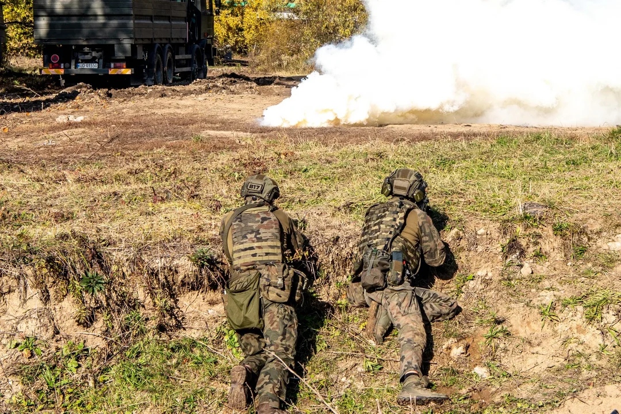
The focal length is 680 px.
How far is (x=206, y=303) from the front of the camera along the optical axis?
6.06 metres

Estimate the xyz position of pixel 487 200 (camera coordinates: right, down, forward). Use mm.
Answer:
(1912, -65, 7332)

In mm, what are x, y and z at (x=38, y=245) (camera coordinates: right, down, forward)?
(-2386, 335, 5941)

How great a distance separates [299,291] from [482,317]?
5.96 feet

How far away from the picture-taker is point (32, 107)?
1517cm

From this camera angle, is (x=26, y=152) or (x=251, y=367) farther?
(x=26, y=152)

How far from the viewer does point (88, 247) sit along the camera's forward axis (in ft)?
19.4

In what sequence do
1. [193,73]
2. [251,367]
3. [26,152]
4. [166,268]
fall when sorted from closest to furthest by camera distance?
[251,367], [166,268], [26,152], [193,73]

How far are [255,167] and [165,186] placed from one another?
1300 mm

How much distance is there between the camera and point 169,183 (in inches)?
318

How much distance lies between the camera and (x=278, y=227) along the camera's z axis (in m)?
5.50

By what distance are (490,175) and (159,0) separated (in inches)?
538

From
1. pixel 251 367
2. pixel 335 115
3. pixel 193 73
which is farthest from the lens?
pixel 193 73

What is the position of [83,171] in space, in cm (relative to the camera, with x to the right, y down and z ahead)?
(-288, -45, 859)

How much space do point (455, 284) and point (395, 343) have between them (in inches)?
43.2

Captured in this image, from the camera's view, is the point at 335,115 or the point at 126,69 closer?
the point at 335,115

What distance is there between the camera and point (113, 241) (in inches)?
240

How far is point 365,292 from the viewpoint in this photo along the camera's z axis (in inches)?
229

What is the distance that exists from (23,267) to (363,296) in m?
2.89

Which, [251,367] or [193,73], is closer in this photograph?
[251,367]

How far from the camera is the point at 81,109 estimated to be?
14867 mm

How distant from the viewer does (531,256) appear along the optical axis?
6.63m

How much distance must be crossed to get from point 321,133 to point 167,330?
21.4ft
